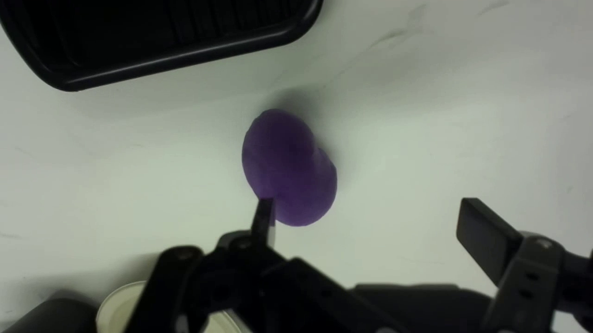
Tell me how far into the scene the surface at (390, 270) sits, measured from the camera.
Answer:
30.8 centimetres
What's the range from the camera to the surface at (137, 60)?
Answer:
25.7 centimetres
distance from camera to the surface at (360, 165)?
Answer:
28.1 centimetres
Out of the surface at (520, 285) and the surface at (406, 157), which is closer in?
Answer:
The surface at (520, 285)
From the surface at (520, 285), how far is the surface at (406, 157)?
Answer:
19.1 centimetres
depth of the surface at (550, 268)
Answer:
9.5 centimetres
